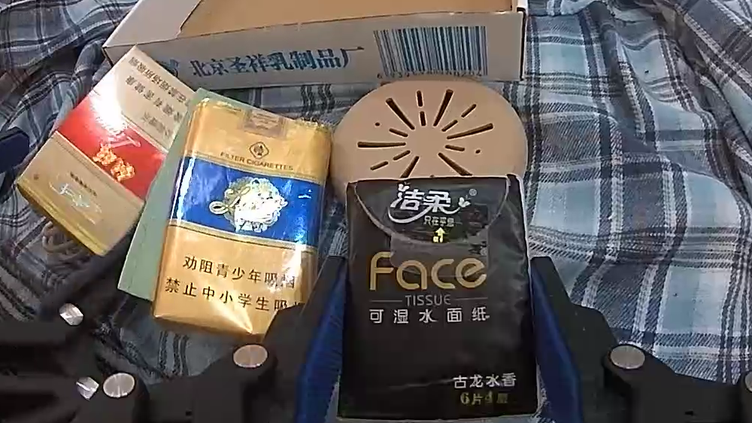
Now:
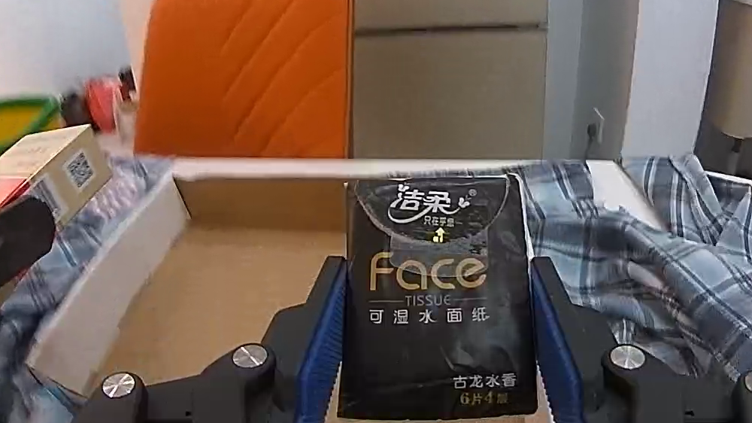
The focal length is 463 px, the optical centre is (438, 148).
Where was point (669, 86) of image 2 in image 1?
out of view
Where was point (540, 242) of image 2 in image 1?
out of view
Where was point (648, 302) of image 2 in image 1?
out of view
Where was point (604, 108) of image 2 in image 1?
out of view
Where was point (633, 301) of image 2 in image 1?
out of view
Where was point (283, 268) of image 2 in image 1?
out of view
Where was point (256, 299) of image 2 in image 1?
out of view
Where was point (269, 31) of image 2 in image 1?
out of view
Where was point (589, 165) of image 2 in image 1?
out of view
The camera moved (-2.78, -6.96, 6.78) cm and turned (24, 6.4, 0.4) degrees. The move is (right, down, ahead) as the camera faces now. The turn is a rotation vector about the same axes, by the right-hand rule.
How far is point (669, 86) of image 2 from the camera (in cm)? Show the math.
Same point in image 1: out of view, so can't triangulate
Depth ≈ 108.3 cm
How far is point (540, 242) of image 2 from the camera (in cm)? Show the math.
Same point in image 1: out of view, so can't triangulate
Depth ≈ 29.0 cm
